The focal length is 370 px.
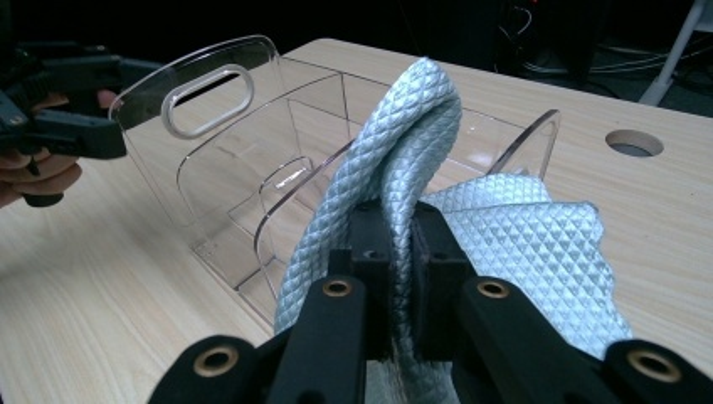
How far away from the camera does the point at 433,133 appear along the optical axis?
0.298 feet

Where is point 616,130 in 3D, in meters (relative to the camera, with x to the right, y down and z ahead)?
(0.279, -0.077, 0.389)

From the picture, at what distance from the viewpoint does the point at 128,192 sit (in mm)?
410

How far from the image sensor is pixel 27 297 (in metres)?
0.314

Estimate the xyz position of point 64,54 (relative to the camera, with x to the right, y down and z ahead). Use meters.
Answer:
(-0.209, -0.106, 0.260)

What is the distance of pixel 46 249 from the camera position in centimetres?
35.6

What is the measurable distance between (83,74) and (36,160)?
0.069m

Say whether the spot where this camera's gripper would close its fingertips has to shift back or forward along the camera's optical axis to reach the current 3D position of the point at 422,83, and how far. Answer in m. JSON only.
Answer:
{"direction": "back", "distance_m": 0.024}

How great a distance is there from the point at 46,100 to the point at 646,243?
1.494 feet

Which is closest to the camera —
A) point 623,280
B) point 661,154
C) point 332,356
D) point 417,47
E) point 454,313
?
point 332,356

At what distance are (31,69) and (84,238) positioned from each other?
0.182 m

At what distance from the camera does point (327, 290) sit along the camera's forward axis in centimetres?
6.8

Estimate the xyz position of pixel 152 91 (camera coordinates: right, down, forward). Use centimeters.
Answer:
(-14.2, -7.7, 25.4)

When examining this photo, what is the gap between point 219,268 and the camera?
311 mm

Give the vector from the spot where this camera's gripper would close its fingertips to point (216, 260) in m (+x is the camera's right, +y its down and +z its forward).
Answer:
(-0.130, 0.044, 0.204)

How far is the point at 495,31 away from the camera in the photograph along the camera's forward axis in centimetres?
156.5

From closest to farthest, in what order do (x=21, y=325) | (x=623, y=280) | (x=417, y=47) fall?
1. (x=623, y=280)
2. (x=21, y=325)
3. (x=417, y=47)

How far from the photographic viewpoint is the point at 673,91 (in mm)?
1643

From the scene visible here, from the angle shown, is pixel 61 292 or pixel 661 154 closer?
pixel 61 292

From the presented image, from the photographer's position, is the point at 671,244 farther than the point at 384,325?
Yes

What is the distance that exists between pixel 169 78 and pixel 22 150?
9.8 cm

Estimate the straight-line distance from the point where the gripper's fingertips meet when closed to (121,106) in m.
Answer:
0.223

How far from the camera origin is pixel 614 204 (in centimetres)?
31.3

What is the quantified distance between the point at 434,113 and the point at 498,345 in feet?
0.187

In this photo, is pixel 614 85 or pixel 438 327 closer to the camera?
pixel 438 327

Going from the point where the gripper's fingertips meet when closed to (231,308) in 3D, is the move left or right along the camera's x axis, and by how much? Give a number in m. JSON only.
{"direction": "left", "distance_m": 0.105}

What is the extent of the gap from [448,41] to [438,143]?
1.739 m
